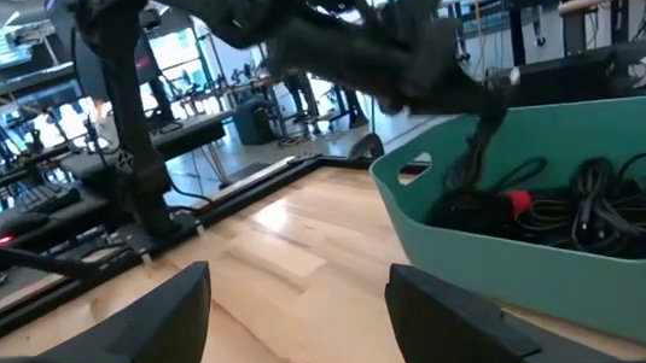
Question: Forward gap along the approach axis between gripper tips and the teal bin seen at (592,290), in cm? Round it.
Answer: 13 centimeters.

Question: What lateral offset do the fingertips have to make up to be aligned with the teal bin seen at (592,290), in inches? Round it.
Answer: Right by 8 inches.

